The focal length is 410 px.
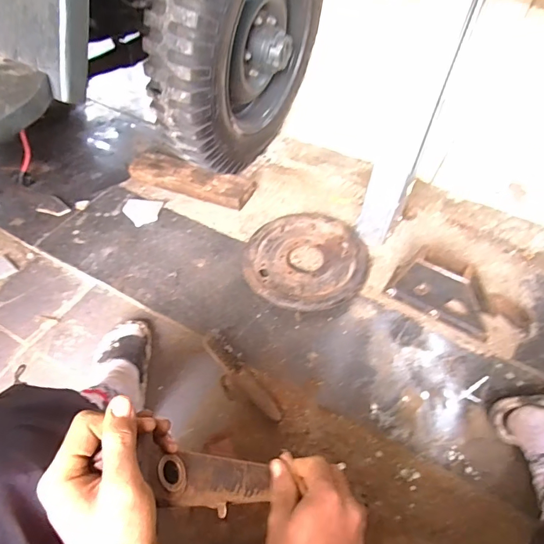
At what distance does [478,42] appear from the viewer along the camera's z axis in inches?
62.86

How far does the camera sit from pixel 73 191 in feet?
3.636

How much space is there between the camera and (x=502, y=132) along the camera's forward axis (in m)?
1.270

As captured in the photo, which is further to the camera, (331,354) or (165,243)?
(165,243)

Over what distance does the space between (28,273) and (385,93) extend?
3.709 ft

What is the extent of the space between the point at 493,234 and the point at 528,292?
0.181m

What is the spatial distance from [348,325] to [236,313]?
249mm

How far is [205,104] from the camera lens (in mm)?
848

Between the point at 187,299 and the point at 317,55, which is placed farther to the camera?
the point at 317,55

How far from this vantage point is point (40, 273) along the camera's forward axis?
96.2 centimetres

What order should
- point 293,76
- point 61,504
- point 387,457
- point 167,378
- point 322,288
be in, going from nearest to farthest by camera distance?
point 61,504
point 387,457
point 167,378
point 322,288
point 293,76

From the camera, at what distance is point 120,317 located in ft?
2.953

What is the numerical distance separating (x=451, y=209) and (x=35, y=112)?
38.58 inches

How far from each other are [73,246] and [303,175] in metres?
0.651

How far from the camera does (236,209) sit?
1094mm

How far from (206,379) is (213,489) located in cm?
46.6

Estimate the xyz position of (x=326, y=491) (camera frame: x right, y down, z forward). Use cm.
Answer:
(5.0, 20.4, 37.8)

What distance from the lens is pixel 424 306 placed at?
926mm

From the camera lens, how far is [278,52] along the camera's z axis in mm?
952

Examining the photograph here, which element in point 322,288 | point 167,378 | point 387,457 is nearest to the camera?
point 387,457

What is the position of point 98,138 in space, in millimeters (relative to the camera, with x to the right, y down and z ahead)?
(-546, -419, 1277)

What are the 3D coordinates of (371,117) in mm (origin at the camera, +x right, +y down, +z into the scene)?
(318, -493, 1297)

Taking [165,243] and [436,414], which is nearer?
[436,414]
